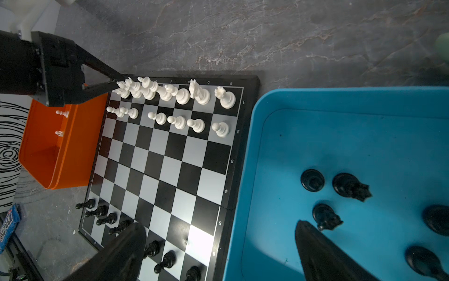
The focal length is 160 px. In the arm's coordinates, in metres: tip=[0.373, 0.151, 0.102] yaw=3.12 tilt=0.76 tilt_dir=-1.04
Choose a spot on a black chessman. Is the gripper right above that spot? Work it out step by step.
Black chessman: pixel (110, 219)
Spot straight below the gripper: (240, 211)
Gap right in the image ≈ -0.215 m
Gap up in the image ≈ -0.039 m
Image right, in the arm's axes = (cos(yaw), sin(yaw)) = (cos(3.12), sin(3.12)) = (-1.000, 0.022)
Image up, in the arm's axes = (-sin(yaw), cos(yaw)) = (-0.022, -1.000)
Move = gap right × image right + gap up × image up = -0.215 × (-1.000, 0.022) + (-0.039) × (-0.022, -1.000) = (0.216, 0.034) m
Target = tip + move = (0.373, 0.151) + (0.216, 0.034) = (0.589, 0.185) m
Distance to move = √(0.216² + 0.034²) = 0.219 m
Lined up (within 0.02 m)? 0.219 ≥ 0.02, so no
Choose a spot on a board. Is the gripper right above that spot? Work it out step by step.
Board: pixel (166, 176)
Spot straight below the gripper: (240, 211)
Gap right in the image ≈ -0.115 m
Gap up in the image ≈ 0.024 m
Image right, in the arm's axes = (cos(yaw), sin(yaw)) = (cos(3.12), sin(3.12)) = (-1.000, 0.022)
Image up, in the arm's axes = (-sin(yaw), cos(yaw)) = (-0.022, -1.000)
Move = gap right × image right + gap up × image up = -0.115 × (-1.000, 0.022) + 0.024 × (-0.022, -1.000) = (0.114, -0.027) m
Target = tip + move = (0.373, 0.151) + (0.114, -0.027) = (0.487, 0.124) m
Distance to move = √(0.114² + (-0.027)²) = 0.117 m
Lined up (within 0.02 m)? 0.117 ≥ 0.02, so no
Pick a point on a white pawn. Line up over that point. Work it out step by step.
White pawn: pixel (197, 125)
Spot straight below the gripper: (240, 211)
Gap right in the image ≈ -0.058 m
Gap up in the image ≈ 0.081 m
Image right, in the arm's axes = (cos(yaw), sin(yaw)) = (cos(3.12), sin(3.12)) = (-1.000, 0.022)
Image up, in the arm's axes = (-sin(yaw), cos(yaw)) = (-0.022, -1.000)
Move = gap right × image right + gap up × image up = -0.058 × (-1.000, 0.022) + 0.081 × (-0.022, -1.000) = (0.056, -0.082) m
Target = tip + move = (0.373, 0.151) + (0.056, -0.082) = (0.429, 0.069) m
Distance to move = √(0.056² + (-0.082)²) = 0.099 m
Lined up to begin with (within 0.02 m)? 0.099 ≥ 0.02, so no
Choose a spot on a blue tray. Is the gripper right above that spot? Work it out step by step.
Blue tray: pixel (371, 133)
Spot straight below the gripper: (240, 211)
Gap right in the image ≈ 0.106 m
Gap up in the image ≈ 0.061 m
Image right, in the arm's axes = (cos(yaw), sin(yaw)) = (cos(3.12), sin(3.12)) = (-1.000, 0.022)
Image up, in the arm's axes = (-sin(yaw), cos(yaw)) = (-0.022, -1.000)
Move = gap right × image right + gap up × image up = 0.106 × (-1.000, 0.022) + 0.061 × (-0.022, -1.000) = (-0.107, -0.059) m
Target = tip + move = (0.373, 0.151) + (-0.107, -0.059) = (0.266, 0.092) m
Distance to move = √((-0.107)² + (-0.059)²) = 0.122 m
Lined up (within 0.02 m)? 0.122 ≥ 0.02, so no
